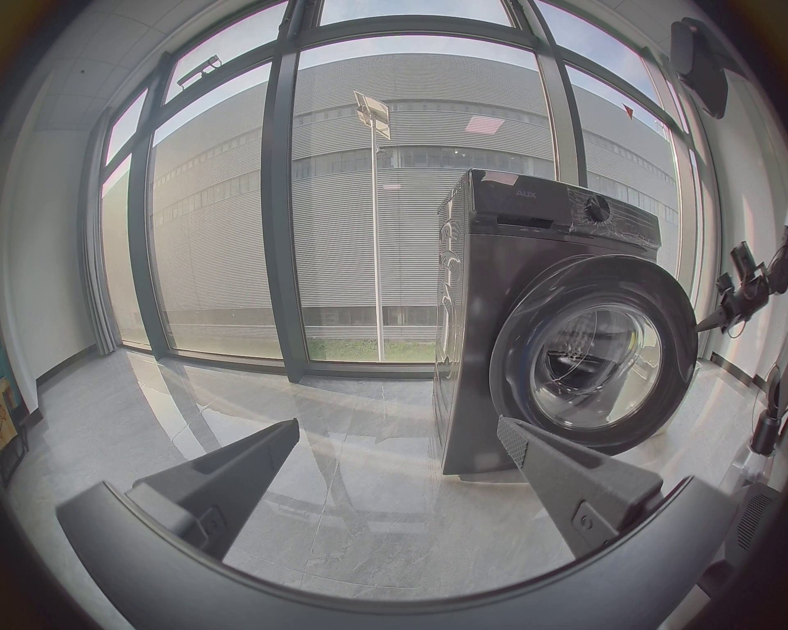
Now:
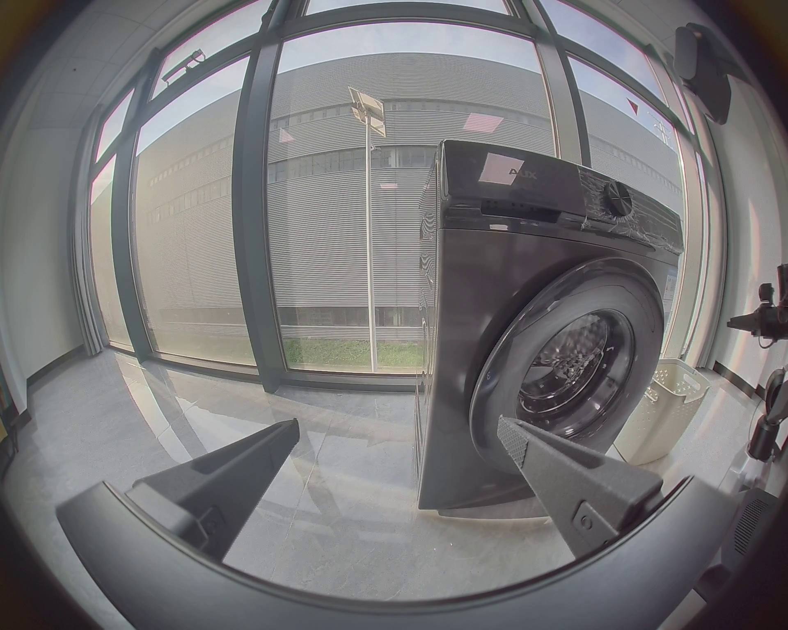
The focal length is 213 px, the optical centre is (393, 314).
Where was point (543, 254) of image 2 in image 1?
[540, 252]
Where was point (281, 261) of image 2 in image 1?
[306, 259]
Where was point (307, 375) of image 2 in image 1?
[330, 366]
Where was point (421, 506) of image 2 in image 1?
[445, 472]
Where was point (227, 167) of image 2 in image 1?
[251, 171]
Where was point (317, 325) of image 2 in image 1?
[340, 318]
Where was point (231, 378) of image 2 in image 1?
[253, 371]
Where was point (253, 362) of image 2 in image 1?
[277, 355]
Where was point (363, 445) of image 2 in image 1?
[387, 424]
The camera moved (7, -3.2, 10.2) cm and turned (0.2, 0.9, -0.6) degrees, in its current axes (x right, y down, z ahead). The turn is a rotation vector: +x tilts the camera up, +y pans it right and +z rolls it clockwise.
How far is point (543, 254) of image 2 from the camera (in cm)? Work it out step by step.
Match in image 1: (540, 252)
Lens distortion: too large to triangulate
Estimated depth ≈ 25.0 cm
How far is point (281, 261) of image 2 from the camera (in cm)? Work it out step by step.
Match in image 1: (306, 259)
Lens distortion: too large to triangulate
Estimated depth ≈ 92.2 cm
